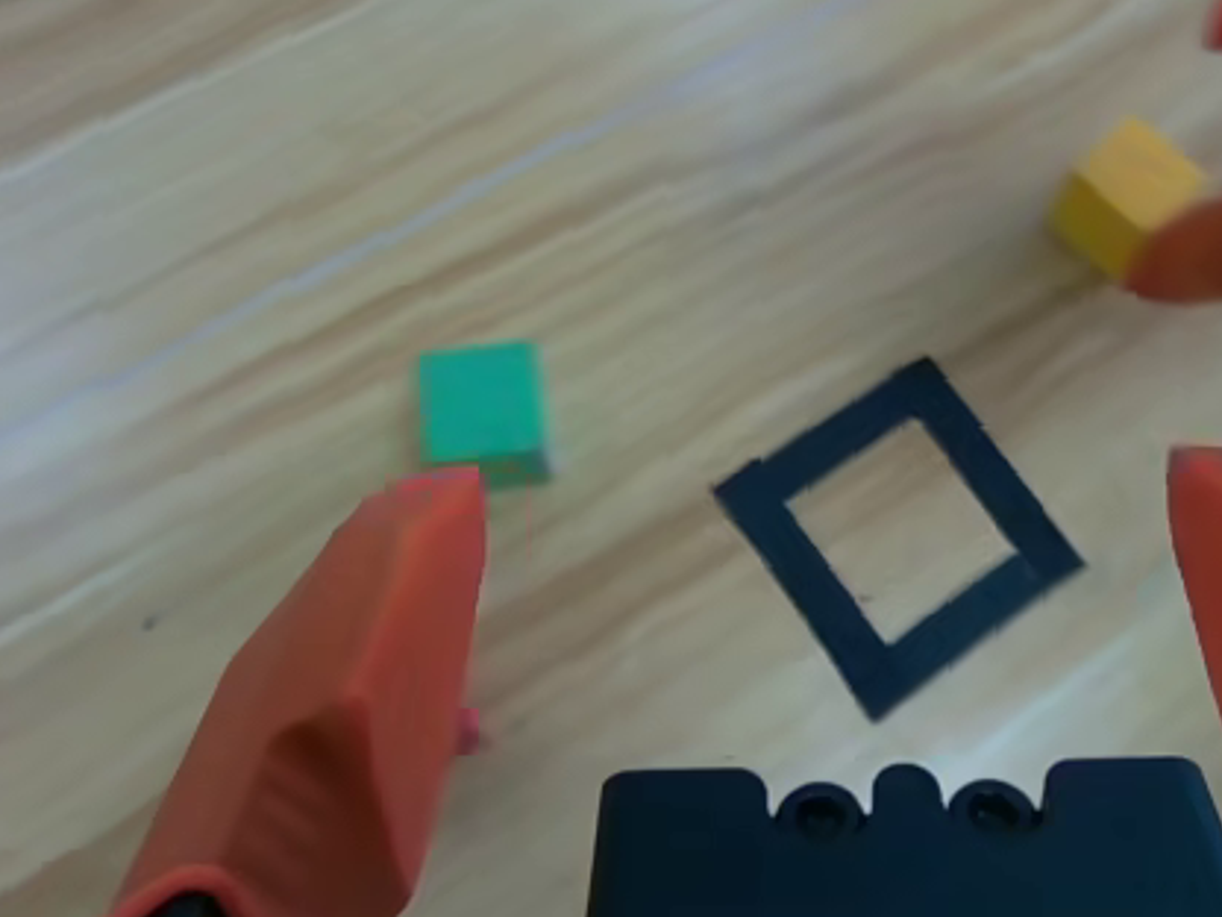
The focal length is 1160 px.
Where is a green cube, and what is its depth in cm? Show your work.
Location: (483, 407)
Edges: (477, 346), (485, 478)
Apparent size = √((485 - 477)² + (478 - 346)²) = 132 px
True size ≈ 4.5 cm
Distance from the camera = focal length × true size / apparent size = 1160 × 4.5 / 132 = 39.5 cm
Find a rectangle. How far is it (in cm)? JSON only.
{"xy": [897, 533], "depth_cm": 42.9}
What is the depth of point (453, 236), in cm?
45.2
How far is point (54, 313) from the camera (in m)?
0.43
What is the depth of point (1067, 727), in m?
0.41
